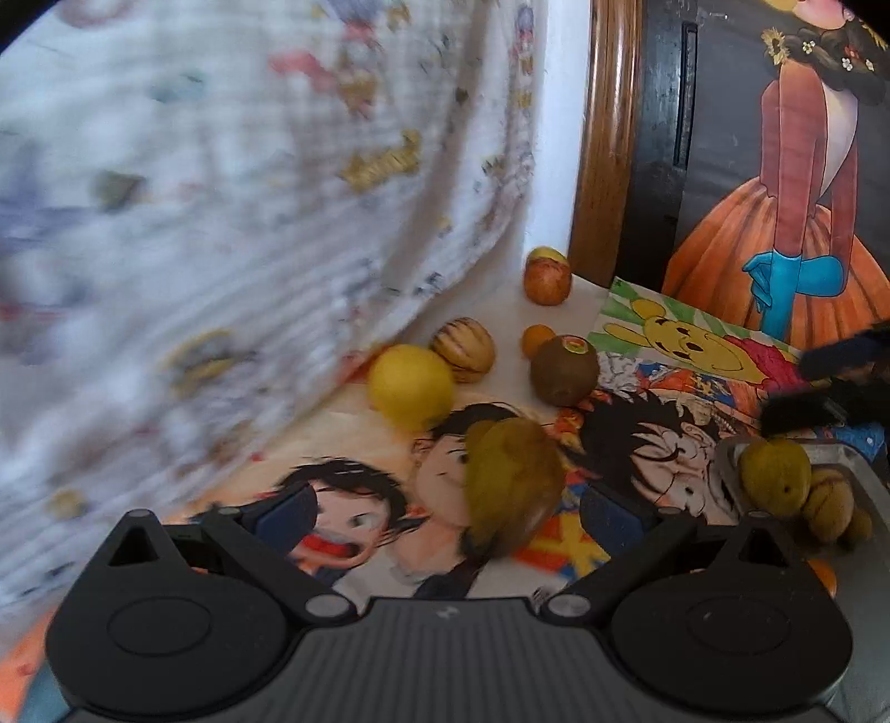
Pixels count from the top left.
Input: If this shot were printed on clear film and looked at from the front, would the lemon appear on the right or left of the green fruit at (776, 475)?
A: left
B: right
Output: A
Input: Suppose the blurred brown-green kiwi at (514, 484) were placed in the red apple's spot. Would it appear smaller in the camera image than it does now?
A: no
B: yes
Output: B
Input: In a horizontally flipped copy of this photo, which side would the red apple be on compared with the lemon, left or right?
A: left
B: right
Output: A
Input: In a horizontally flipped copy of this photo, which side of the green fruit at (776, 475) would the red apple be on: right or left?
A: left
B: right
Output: B
